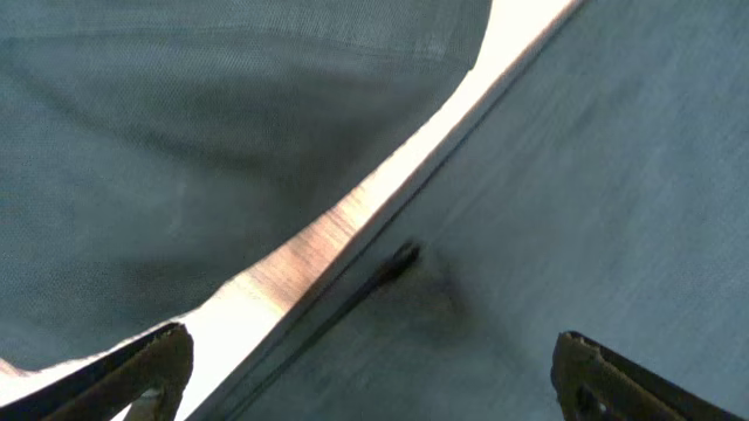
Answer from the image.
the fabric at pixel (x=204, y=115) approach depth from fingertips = 6.0cm
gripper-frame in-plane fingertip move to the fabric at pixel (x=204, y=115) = 5.8cm left, 4.5cm up
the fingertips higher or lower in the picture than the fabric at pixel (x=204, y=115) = lower
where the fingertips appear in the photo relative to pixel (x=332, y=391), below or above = above
